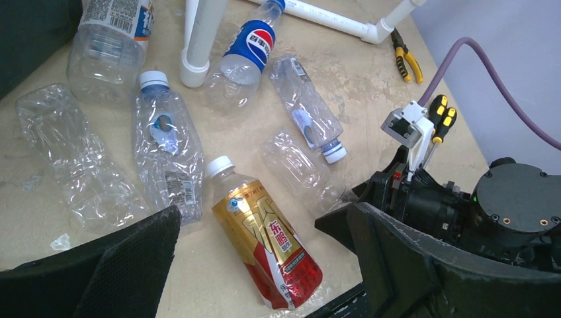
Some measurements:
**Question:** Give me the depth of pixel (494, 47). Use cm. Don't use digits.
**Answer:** Sixty-three centimetres

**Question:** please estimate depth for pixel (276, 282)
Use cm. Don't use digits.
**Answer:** Twenty-nine centimetres

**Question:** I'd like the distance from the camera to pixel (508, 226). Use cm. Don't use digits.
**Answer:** Twenty-one centimetres

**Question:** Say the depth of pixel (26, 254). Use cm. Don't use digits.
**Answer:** Twenty-six centimetres

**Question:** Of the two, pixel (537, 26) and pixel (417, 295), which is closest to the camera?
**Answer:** Pixel (417, 295)

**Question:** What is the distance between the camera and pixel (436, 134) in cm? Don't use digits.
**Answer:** Fifty-seven centimetres

